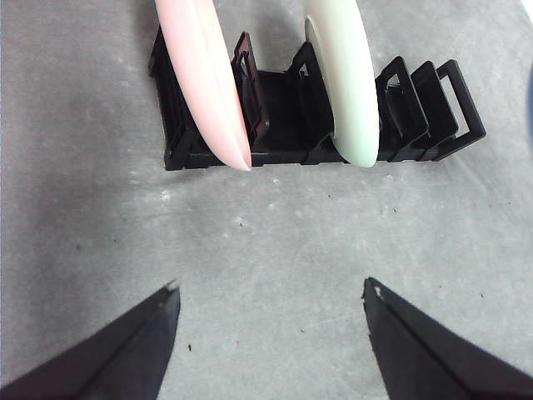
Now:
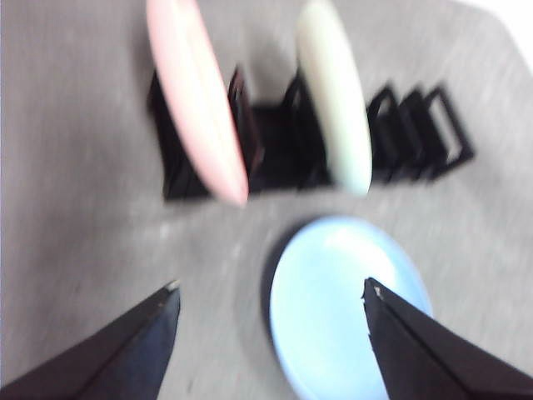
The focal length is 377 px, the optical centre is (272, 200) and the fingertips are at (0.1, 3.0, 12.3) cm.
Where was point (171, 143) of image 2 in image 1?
[174, 110]
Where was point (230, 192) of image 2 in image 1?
[233, 160]
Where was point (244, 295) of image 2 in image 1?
[245, 264]
